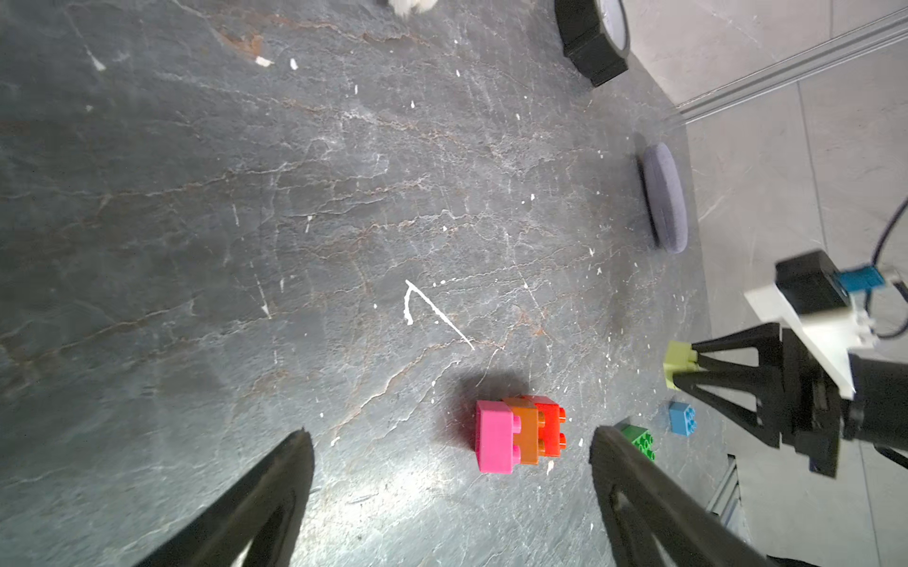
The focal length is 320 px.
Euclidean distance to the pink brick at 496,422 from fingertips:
4.0 in
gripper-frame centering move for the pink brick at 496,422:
right by 1.0 in, down by 2.8 in
